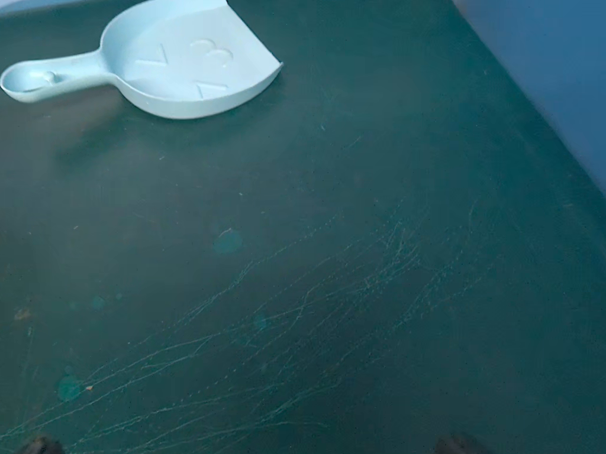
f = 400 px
depth of the spot at pixel (321,115) (cm): 32.7
depth reading for the spot at pixel (218,167) (cm): 29.0
range to the spot at pixel (92,257) (cm): 24.1
